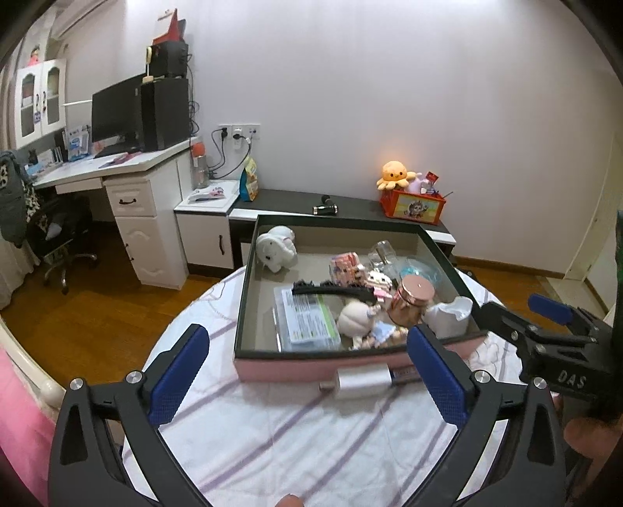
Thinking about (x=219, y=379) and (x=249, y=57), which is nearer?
(x=219, y=379)

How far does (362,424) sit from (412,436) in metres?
0.054

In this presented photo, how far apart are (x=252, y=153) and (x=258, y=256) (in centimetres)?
112.7

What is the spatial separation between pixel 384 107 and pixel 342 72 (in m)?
0.292

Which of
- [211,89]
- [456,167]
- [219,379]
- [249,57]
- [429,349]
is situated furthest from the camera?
[456,167]

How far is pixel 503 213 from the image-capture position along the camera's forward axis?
1.328 m

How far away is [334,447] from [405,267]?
29.6 cm

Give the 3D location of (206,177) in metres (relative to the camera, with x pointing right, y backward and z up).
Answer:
(-0.569, -1.243, 0.451)

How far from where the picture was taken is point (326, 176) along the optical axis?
52.09 inches

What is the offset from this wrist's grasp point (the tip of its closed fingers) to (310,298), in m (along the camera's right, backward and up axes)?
(0.005, -0.132, -0.012)

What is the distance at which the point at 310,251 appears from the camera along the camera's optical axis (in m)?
0.383

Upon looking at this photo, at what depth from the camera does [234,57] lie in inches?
35.89

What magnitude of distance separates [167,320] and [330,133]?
1.295 meters

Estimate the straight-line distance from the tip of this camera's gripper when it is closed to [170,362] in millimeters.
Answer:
76

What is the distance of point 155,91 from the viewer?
73.7 cm

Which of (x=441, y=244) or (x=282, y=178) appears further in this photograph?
(x=282, y=178)

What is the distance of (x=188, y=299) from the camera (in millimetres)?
1164

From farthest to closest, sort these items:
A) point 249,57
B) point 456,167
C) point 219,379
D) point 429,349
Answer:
point 456,167, point 249,57, point 219,379, point 429,349

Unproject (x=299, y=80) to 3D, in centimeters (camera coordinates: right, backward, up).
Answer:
(-3.4, -100.2, 91.3)

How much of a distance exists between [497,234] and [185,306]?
2.193m

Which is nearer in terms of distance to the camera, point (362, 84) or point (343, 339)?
point (343, 339)

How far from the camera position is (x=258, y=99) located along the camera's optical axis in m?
1.070

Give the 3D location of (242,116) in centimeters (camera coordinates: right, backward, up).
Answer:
(-34.9, -112.8, 77.1)

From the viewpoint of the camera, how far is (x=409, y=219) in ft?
3.965

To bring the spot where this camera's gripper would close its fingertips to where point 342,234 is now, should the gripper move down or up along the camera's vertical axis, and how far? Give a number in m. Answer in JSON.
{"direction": "up", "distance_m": 0.070}

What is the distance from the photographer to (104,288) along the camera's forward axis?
3.637 ft

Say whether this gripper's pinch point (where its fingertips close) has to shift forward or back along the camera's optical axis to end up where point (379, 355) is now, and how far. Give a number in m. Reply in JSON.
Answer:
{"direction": "forward", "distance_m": 0.063}
